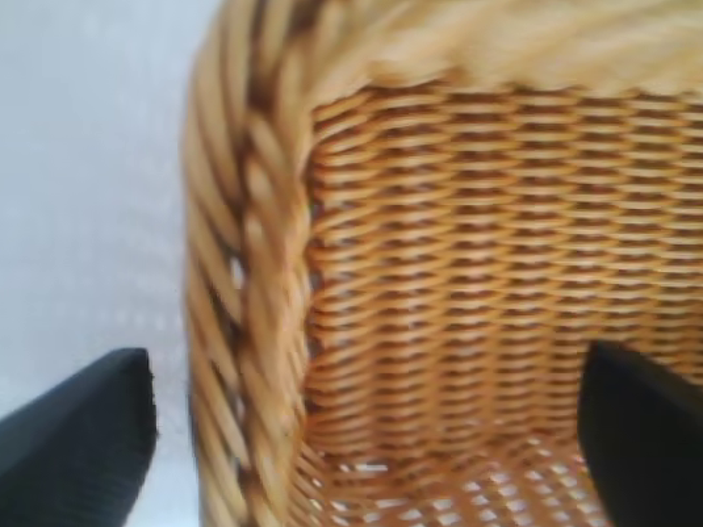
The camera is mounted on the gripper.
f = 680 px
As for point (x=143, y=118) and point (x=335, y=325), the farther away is point (x=335, y=325).
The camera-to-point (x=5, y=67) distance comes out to 15.6 centimetres.
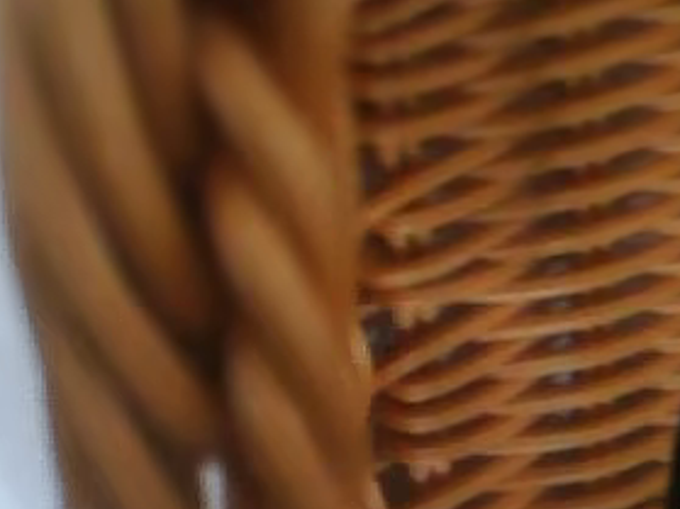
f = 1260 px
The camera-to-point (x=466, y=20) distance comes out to 14.1 centimetres.
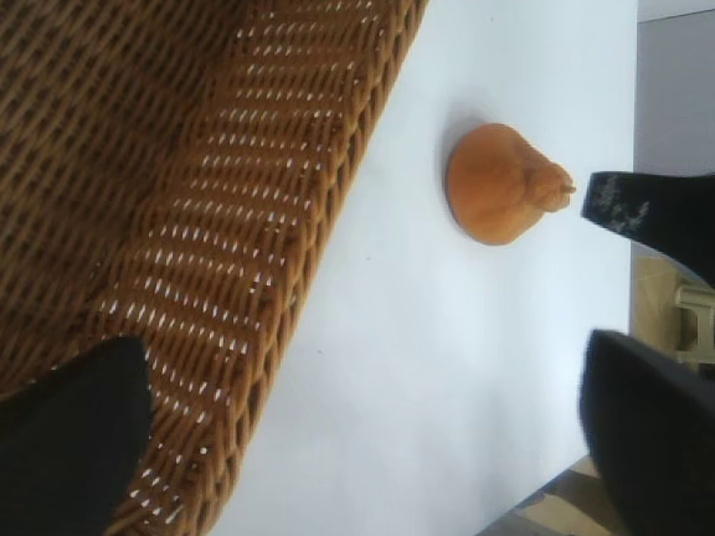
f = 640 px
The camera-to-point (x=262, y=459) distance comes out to 35.5 centimetres.
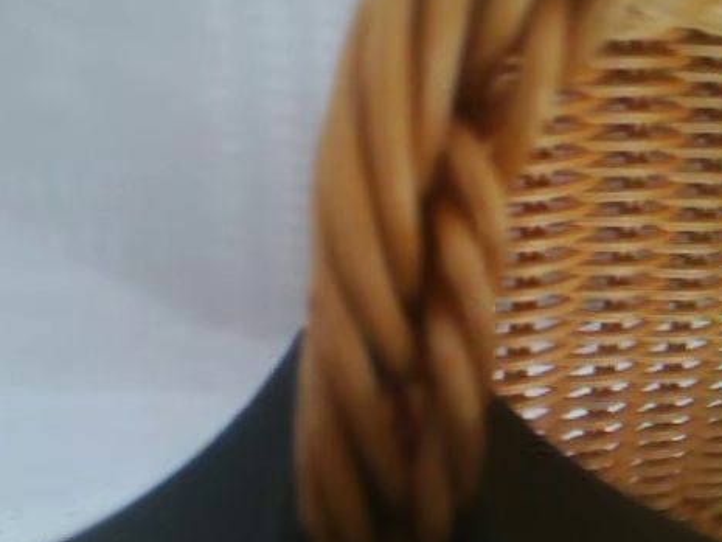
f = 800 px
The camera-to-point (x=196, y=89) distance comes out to 17.8 centimetres.
